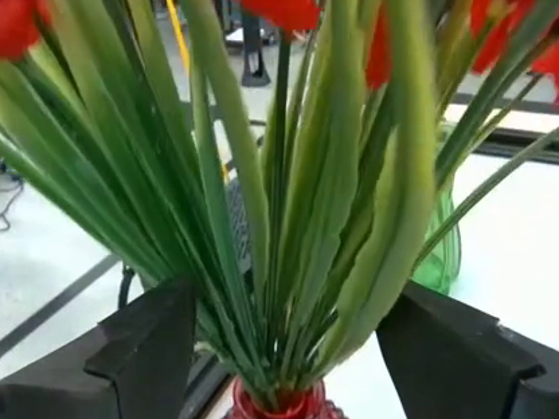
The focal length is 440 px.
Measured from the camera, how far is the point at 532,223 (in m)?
0.404

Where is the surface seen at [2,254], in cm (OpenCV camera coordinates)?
(-124.9, 20.2, 185.1)

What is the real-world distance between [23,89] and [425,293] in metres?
0.086

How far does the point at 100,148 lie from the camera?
8.3cm

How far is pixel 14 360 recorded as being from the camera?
4.473 ft

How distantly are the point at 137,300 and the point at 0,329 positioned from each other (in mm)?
1758

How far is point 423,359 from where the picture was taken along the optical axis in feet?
0.269

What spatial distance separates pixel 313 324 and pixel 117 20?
7.2 centimetres

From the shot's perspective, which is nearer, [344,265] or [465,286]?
[344,265]

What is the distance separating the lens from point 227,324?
98 millimetres

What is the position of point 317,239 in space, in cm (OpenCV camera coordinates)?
(0.7, 0.6, 8.8)

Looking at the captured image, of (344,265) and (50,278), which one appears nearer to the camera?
(344,265)

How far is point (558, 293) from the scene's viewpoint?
335 millimetres

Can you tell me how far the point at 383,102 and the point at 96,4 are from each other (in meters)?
0.051

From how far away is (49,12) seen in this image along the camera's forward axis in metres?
0.070

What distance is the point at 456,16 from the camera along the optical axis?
7.2cm

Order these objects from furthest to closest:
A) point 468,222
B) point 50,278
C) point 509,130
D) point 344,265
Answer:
point 50,278
point 509,130
point 468,222
point 344,265

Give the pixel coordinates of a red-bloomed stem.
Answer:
(269, 245)
